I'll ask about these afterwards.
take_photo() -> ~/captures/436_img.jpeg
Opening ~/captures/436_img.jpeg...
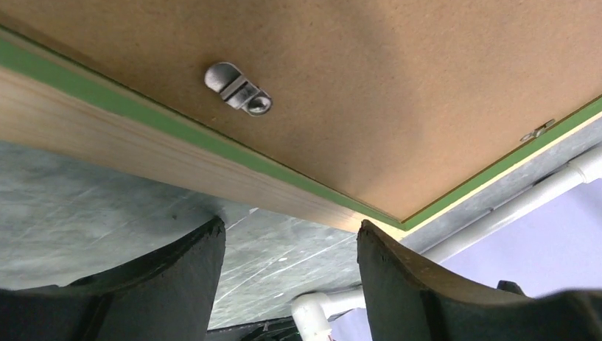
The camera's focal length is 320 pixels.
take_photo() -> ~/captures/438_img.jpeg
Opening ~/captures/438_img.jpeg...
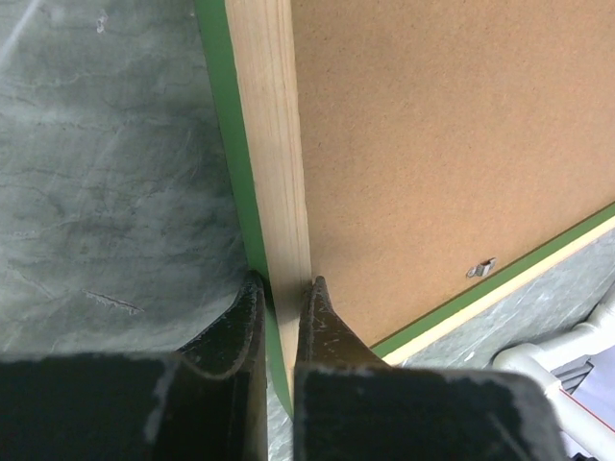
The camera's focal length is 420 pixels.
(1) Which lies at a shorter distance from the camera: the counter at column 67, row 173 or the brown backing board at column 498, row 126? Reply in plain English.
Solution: Measured from the camera, the closer of the counter at column 67, row 173 and the brown backing board at column 498, row 126 is the counter.
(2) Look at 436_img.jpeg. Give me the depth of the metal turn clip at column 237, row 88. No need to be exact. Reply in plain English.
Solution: Measured from the camera, the metal turn clip at column 237, row 88 is 8 cm away.
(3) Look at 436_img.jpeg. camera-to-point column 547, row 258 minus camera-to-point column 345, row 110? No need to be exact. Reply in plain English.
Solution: The difference in camera distance, point column 547, row 258 minus point column 345, row 110, is 50 cm.
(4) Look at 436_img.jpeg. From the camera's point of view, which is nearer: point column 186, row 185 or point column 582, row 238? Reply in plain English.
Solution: Of point column 582, row 238 and point column 186, row 185, the one nearer the lens is point column 186, row 185.
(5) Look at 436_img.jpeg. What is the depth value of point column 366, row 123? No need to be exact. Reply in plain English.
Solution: Point column 366, row 123 appears at a camera distance of 11 cm.
